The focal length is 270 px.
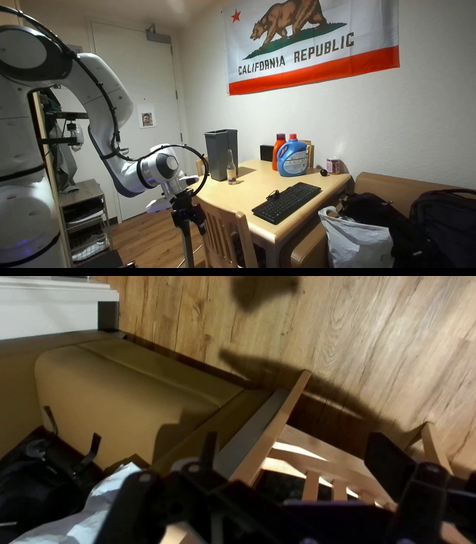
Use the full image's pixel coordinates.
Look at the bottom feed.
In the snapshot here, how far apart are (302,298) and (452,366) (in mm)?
526

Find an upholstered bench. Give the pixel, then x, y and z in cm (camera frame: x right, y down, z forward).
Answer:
[123,387], at (-33.3, -6.4, 77.7)

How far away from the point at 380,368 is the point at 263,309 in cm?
45.7

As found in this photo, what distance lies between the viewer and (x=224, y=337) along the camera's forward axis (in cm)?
109.5

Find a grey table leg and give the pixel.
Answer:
[251, 436]

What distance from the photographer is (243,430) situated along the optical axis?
2.278 feet

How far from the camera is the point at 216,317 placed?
3.531ft

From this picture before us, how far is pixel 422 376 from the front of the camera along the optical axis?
2.948 feet

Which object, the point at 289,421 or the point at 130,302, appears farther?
the point at 130,302

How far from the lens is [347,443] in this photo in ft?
3.508

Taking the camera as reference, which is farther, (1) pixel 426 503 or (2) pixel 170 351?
(2) pixel 170 351

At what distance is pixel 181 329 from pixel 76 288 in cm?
39.7

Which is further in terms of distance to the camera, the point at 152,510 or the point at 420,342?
the point at 420,342

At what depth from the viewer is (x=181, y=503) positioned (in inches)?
4.47

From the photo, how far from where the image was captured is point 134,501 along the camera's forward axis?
93mm

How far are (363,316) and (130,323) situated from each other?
969mm

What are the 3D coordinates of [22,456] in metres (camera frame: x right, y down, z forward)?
(-0.668, 0.142, 0.840)

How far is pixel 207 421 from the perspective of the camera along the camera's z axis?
0.734 metres

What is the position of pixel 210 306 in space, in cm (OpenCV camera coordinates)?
(-11.5, -40.9, 107.0)
